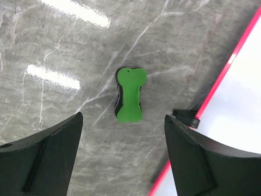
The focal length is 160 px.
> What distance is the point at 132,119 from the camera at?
~215 mm
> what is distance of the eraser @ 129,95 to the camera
~202 mm
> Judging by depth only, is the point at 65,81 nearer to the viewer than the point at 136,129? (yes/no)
yes
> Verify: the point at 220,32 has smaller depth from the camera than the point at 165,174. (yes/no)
yes
